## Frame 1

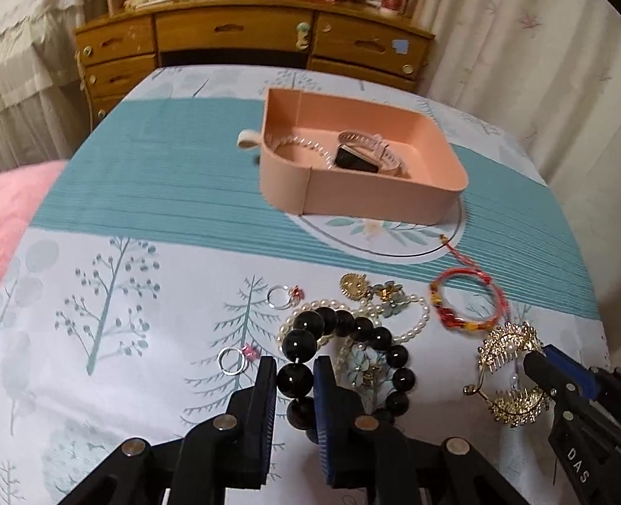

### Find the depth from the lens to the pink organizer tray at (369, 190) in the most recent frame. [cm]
Approximately 21.8 cm

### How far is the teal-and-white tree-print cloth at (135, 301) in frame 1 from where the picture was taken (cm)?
Approximately 17.5 cm

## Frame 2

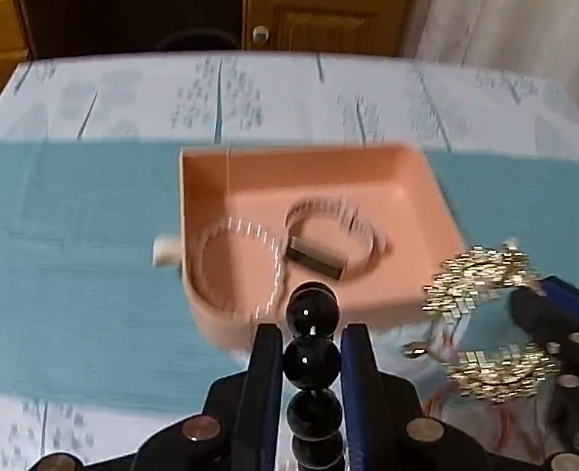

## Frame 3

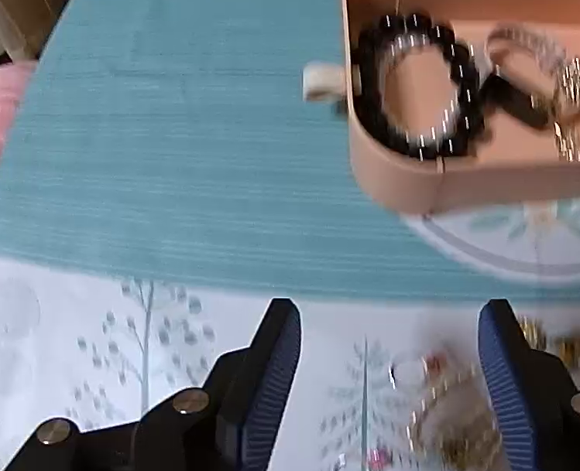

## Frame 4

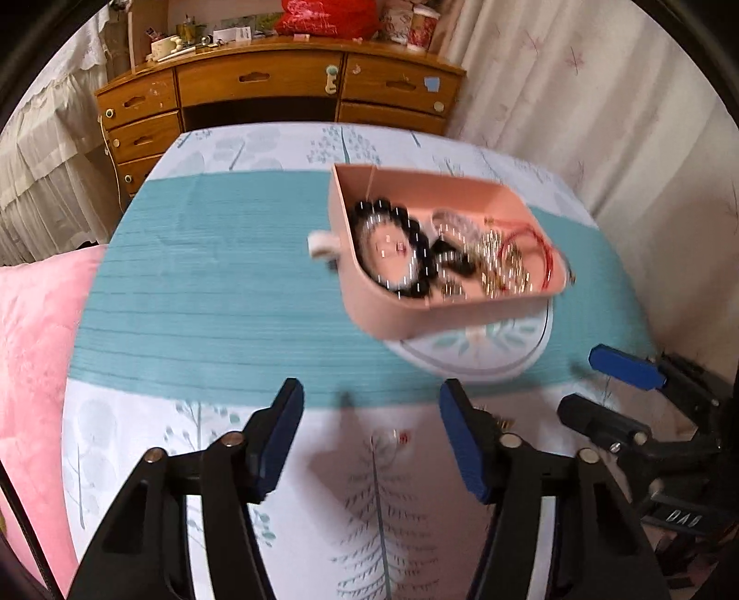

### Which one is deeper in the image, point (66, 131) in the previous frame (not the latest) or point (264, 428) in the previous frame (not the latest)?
Point (66, 131) in the previous frame (not the latest)

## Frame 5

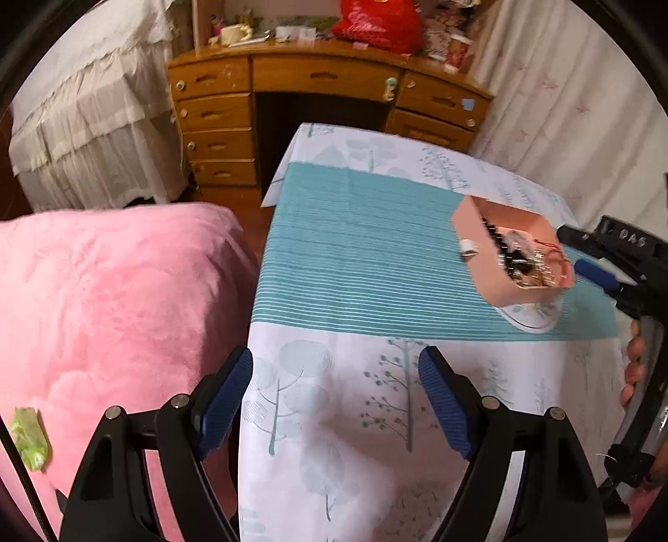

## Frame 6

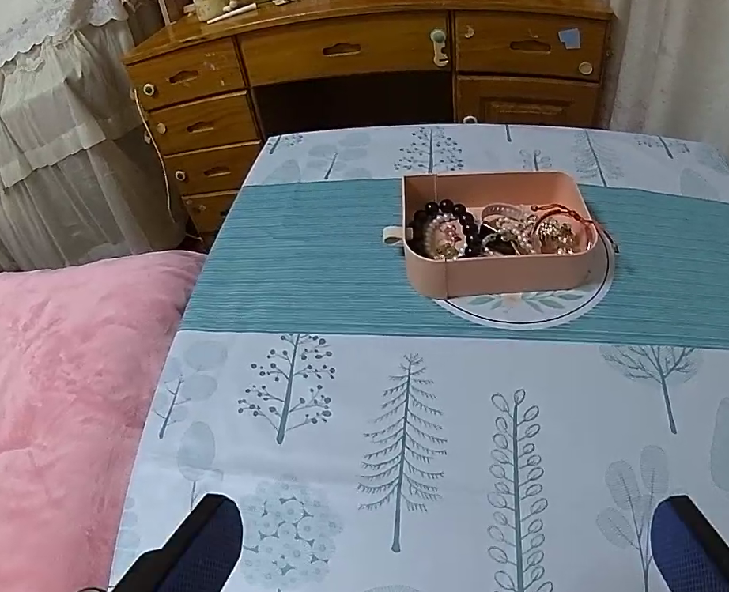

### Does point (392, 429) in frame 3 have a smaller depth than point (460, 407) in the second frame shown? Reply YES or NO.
YES

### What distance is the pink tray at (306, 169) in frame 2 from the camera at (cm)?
Approximately 35.2 cm

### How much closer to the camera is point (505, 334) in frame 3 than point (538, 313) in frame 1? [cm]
12.5 cm

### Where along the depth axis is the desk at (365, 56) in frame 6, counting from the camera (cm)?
Approximately 103.4 cm

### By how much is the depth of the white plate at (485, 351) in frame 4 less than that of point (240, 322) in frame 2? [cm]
5.8 cm

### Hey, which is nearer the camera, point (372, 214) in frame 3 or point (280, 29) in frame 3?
Point (372, 214) in frame 3

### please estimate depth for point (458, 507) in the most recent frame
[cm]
Approximately 31.5 cm

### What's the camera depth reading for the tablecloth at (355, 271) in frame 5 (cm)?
Approximately 26.0 cm

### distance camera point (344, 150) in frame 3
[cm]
Approximately 24.2 cm

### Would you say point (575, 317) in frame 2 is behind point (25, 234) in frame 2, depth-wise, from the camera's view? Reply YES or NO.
NO

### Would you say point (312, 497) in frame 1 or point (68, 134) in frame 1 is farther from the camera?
Point (68, 134) in frame 1

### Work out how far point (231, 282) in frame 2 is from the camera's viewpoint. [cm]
Approximately 31.7 cm

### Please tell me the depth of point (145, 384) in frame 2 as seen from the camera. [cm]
Approximately 27.5 cm

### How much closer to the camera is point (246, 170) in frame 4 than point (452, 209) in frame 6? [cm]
24.3 cm

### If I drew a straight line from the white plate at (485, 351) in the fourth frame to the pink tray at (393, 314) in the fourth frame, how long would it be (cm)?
Approximately 8.7 cm

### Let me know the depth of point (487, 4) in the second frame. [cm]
Approximately 58.3 cm

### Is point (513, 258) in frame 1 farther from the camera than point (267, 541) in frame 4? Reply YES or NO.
YES

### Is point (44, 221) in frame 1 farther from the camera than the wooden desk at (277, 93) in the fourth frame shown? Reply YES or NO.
NO

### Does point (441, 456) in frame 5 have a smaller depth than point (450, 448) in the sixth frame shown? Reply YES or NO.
YES

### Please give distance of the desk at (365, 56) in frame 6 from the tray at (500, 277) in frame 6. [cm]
Approximately 82.8 cm

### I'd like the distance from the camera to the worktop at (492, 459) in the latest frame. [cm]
Approximately 33.5 cm

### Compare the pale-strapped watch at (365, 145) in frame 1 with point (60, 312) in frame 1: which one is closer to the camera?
Point (60, 312) in frame 1

